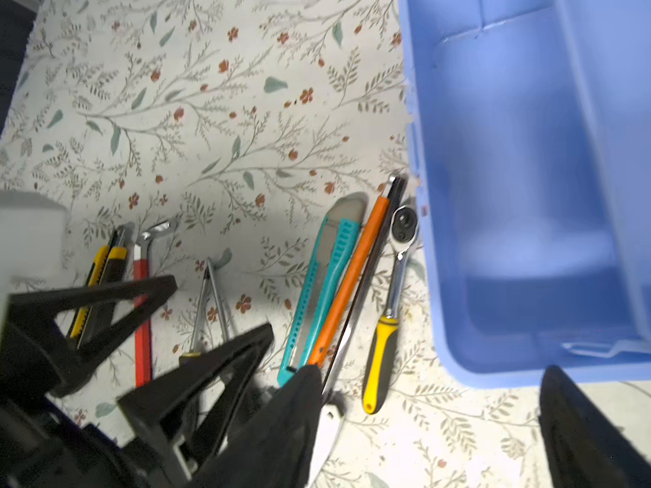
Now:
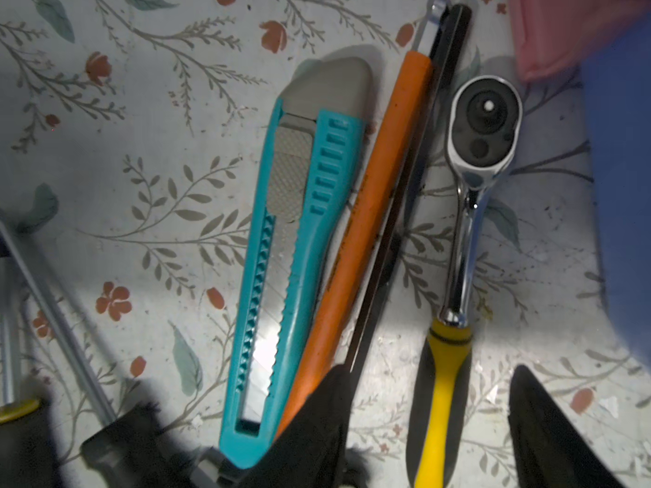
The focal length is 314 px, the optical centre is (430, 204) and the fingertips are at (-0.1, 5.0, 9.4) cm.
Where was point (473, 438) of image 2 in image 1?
[400, 389]
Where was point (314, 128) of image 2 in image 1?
[338, 226]
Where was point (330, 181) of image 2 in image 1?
[342, 248]
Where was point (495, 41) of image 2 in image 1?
[414, 190]
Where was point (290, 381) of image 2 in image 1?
[313, 345]
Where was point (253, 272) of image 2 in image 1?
[305, 290]
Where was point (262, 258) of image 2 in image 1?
[310, 283]
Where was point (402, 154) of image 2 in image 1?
[373, 238]
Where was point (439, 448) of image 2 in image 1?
[375, 383]
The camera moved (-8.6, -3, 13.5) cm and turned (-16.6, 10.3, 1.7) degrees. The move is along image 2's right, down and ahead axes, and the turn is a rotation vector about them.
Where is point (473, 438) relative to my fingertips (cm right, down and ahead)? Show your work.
Match in image 1: (400, 389)
Lens distortion: small
Corrected for the turn = (400, 389) rotated by (16.6, -10.3, -1.7) degrees = (352, 287)
Shift in y = 287 − 438 = -151 px
Pixels from centre = 287 − 204 = 83 px
Depth = (focal length × move down − pixels from centre × move ahead) / shift = (314 × (-3) − 83 × 13.5) / (-151) = (-942 − 1120.5) / (-151) = -2062.5 / (-151) = 13.7 cm
Right of the camera ≈ 1.9 cm
Down from the camera ≈ 9.6 cm
From the fingertips = (right, down, depth) − fingertips = (1.9, 9.6, 13.7) − (-0.1, 5.0, 9.4) = (2.0, 4.6, 4.3) cm
Would closing now pinch that exact spot? no
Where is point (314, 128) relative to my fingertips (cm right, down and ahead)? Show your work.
Match in image 1: (338, 226)
Lens distortion: small
Corrected for the turn = (338, 226) rotated by (16.6, -10.3, -1.7) degrees = (269, 136)
Shift in x = 269 − 314 = -45 px
Pixels from centre = 269 − 430 = -161 px
Depth = (focal length × move right − pixels from centre × move ahead) / shift = (314 × (-8.6) − (-161) × 13.5) / (-45) = (-2700.4 − (-2173.5)) / (-45) = -526.9 / (-45) = 11.7 cm
Right of the camera ≈ -4.4 cm
Down from the camera ≈ -2.7 cm
From the fingertips = (right, down, depth) − fingertips = (-4.4, -2.7, 11.7) − (-0.1, 5.0, 9.4) = (-4.3, -7.7, 2.3) cm
Would closing now pinch that exact spot? no
